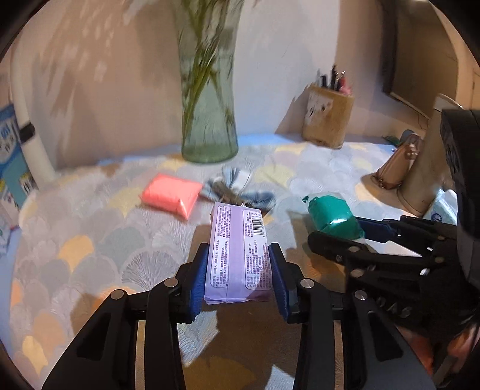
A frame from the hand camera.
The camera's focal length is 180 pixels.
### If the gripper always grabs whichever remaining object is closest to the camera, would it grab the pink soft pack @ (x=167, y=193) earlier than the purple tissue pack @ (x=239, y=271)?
no

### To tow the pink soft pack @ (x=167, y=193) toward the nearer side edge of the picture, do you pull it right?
no

